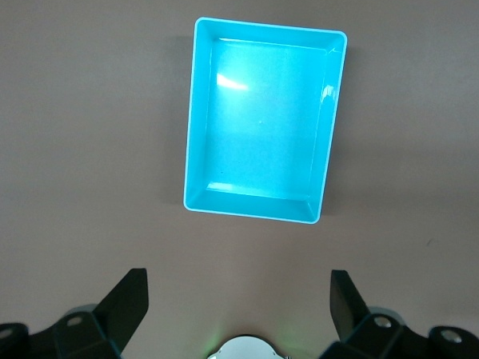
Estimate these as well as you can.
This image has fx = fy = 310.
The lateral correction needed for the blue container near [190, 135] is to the left.
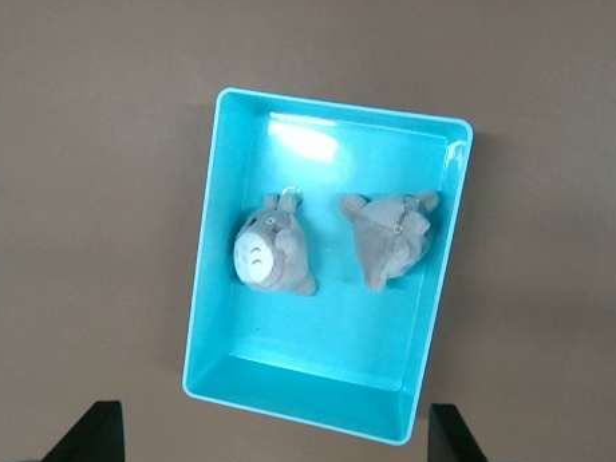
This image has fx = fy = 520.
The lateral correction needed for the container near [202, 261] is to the left.
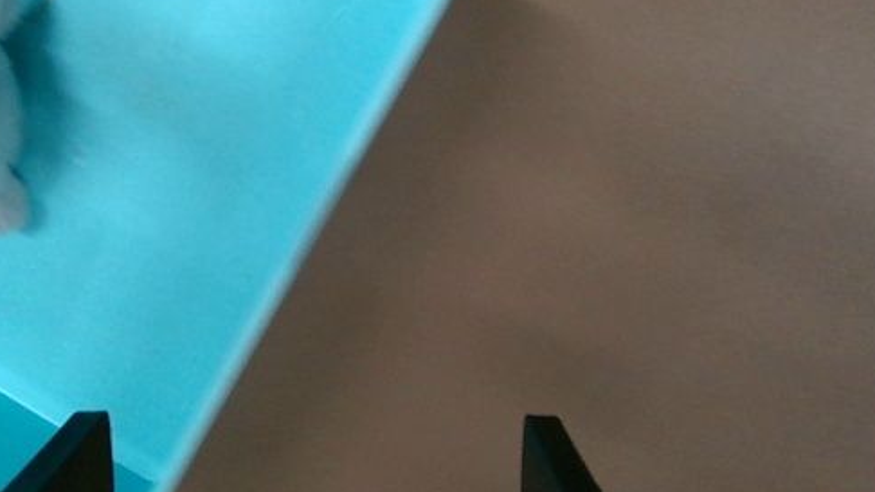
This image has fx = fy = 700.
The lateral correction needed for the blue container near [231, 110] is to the left.
